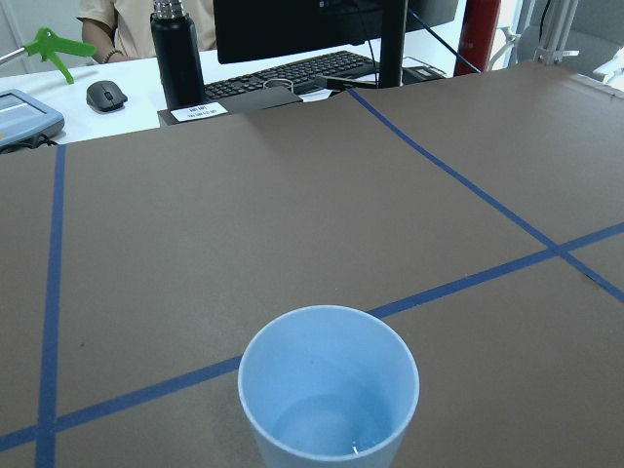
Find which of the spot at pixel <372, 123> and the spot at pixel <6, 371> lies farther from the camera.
The spot at pixel <372, 123>
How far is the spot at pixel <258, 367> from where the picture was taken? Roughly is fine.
Around 22 centimetres
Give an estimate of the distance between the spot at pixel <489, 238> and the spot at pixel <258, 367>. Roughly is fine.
Around 27 centimetres
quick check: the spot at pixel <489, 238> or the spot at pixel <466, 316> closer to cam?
The spot at pixel <466, 316>
